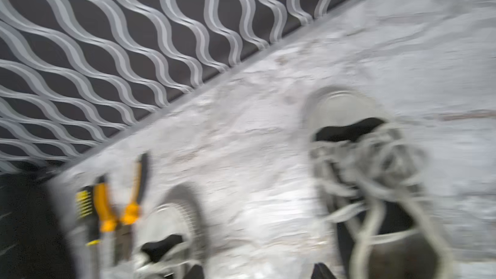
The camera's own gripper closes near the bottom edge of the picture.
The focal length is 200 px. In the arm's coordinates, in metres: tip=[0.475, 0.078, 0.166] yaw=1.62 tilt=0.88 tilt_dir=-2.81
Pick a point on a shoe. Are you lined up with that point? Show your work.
Shoe: pixel (366, 206)
Where the gripper would land, going straight down: (302, 258)
Error right in the image ≈ 0.062 m
Error up in the image ≈ 0.039 m
Image right, in the arm's axes = (cos(yaw), sin(yaw)) = (cos(1.62), sin(1.62)) = (-0.049, 0.999)
Image up, in the arm's axes = (-sin(yaw), cos(yaw)) = (-0.999, -0.049)
Move = error right · image right + error up · image up = 0.062 · (-0.049, 0.999) + 0.039 · (-0.999, -0.049) = (-0.042, 0.060) m
New position = tip + move = (0.475, 0.078) + (-0.042, 0.060) = (0.433, 0.138) m
Length of the move = √((-0.042)² + 0.060²) = 0.073 m
Lined up (within 0.02 m)? 0.073 ≥ 0.02, so no
